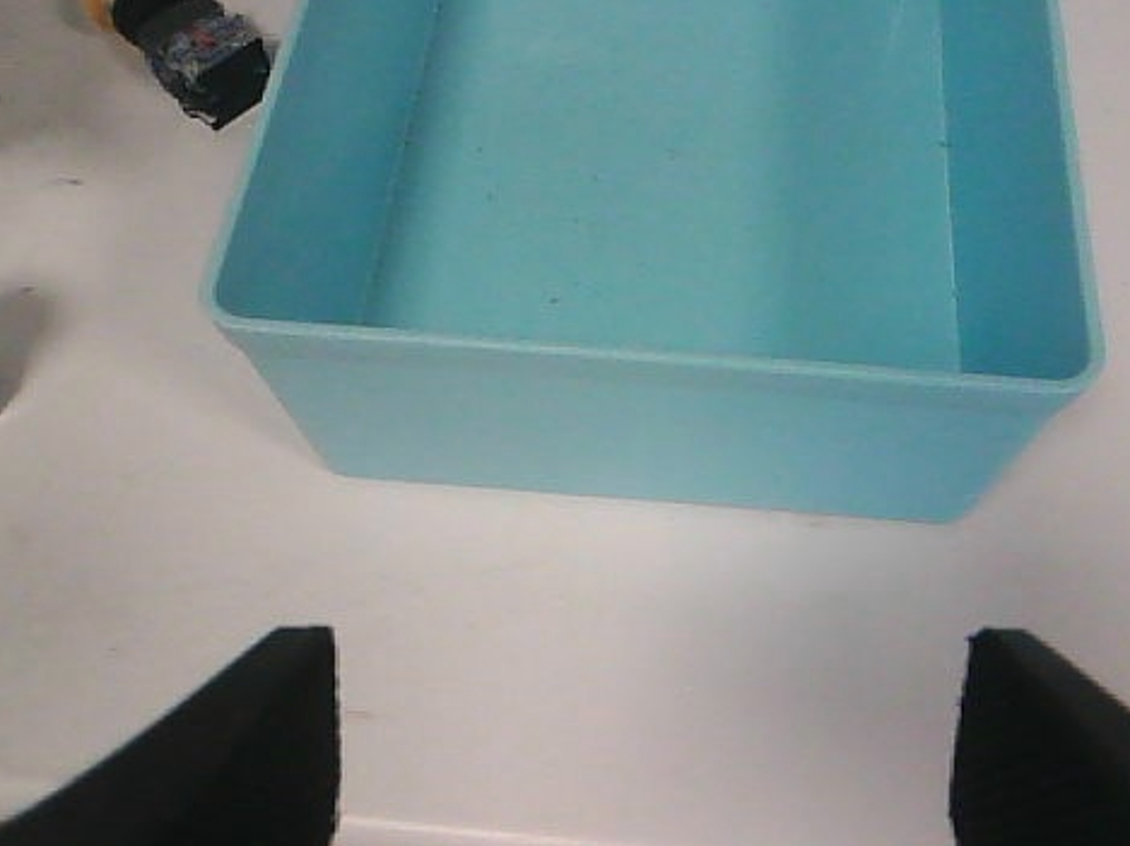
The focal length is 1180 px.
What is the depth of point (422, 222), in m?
0.45
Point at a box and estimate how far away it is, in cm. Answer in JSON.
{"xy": [663, 189], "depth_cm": 46.1}
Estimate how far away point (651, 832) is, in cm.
35.4
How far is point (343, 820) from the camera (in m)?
0.35
